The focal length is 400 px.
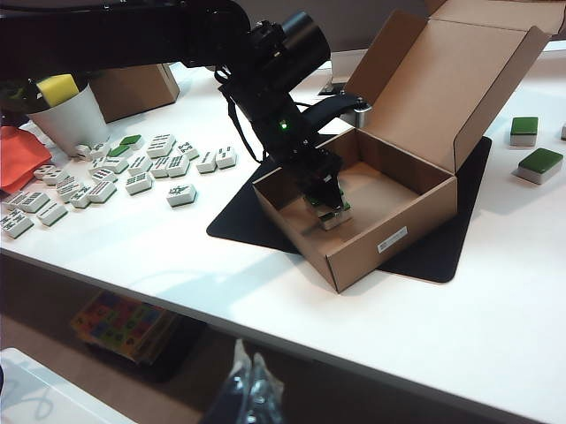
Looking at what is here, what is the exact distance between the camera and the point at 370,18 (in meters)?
0.84

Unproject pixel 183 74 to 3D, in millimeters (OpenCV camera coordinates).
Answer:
(-329, -429, 1269)

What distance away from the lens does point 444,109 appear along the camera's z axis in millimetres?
521

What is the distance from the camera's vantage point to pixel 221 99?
1.02 meters

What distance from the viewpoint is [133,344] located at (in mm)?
1168

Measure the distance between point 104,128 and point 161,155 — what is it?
0.832ft

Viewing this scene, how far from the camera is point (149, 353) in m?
1.19

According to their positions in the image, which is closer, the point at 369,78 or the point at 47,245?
the point at 369,78

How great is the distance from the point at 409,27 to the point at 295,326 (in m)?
0.44

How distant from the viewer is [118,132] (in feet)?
3.43

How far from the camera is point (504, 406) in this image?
13.14 inches

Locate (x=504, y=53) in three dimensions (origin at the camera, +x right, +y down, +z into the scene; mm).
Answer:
(259, -188, 483)

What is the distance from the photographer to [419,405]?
3.404ft

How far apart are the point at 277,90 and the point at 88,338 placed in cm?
114.0

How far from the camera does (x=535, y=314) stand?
0.39 metres

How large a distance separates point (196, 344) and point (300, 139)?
1078 mm

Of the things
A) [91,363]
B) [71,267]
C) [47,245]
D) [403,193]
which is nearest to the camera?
[403,193]

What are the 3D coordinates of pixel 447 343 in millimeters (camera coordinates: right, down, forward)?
(153, 127, 388)

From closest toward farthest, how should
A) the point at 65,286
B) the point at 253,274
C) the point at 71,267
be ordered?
the point at 253,274 < the point at 71,267 < the point at 65,286

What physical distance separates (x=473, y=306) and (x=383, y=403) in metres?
0.78

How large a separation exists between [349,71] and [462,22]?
1.280 ft

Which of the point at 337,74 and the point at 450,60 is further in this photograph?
the point at 337,74

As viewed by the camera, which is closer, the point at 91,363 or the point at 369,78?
the point at 369,78
